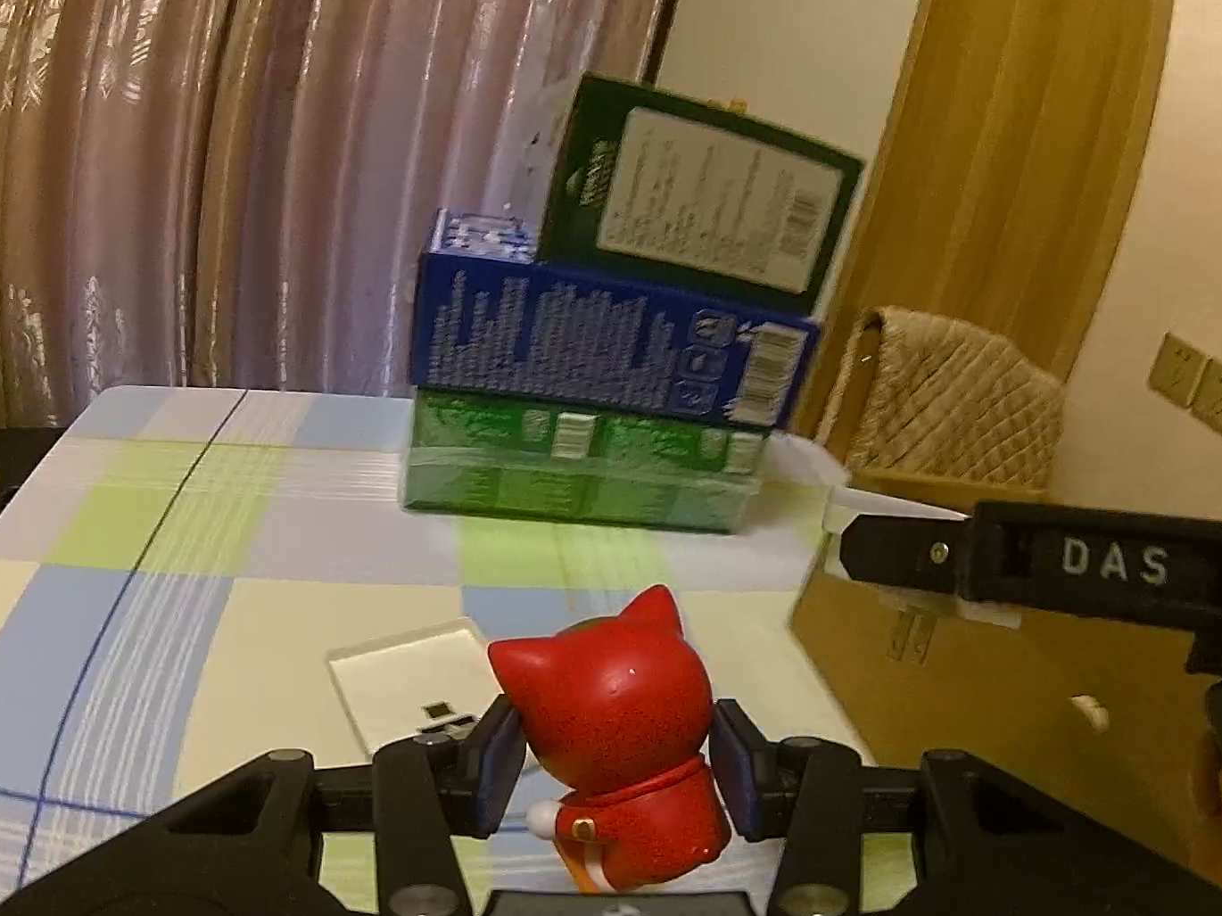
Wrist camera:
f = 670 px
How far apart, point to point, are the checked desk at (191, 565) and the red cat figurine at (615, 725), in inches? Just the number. 13.8
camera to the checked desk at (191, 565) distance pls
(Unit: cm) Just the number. 35.6
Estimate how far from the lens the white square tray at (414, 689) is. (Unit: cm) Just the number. 33.2
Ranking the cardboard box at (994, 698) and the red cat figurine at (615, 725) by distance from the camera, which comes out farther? cardboard box
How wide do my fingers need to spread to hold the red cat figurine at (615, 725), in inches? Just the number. 1.5
